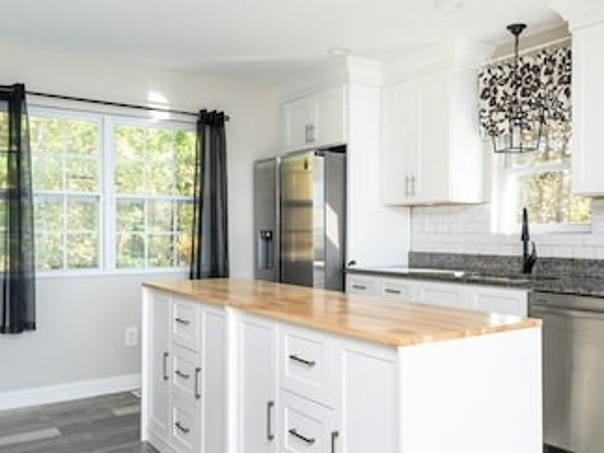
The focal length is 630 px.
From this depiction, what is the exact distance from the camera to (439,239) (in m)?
4.66

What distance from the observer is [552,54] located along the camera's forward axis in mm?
3592

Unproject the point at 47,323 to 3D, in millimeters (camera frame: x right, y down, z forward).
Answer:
(-1750, 673, 4588)

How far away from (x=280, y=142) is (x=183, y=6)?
6.72ft

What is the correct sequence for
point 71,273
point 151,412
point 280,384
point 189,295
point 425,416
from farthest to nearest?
point 71,273 > point 151,412 > point 189,295 > point 280,384 > point 425,416

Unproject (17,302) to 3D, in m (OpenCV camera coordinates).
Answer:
(-1.85, 0.50, 4.35)

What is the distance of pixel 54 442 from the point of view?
3.67 m

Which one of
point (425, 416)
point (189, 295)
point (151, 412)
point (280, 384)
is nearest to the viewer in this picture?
point (425, 416)

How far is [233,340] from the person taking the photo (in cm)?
260

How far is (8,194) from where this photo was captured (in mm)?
4321

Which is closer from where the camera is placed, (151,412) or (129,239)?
(151,412)

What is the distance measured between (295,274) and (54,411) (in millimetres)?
1850

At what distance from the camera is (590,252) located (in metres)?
3.52

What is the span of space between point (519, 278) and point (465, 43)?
5.25 feet

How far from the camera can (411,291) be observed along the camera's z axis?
401 centimetres

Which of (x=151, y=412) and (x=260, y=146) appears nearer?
(x=151, y=412)

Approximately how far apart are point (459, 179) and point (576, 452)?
1876 millimetres

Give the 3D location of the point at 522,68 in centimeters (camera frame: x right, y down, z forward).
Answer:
(138, -99, 380)

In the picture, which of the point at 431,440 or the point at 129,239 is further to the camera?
the point at 129,239

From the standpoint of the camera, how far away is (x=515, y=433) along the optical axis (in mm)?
1883

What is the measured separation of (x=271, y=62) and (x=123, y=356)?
2447mm

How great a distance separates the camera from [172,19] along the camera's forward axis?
3.85m

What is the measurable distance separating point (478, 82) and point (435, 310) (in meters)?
2.42
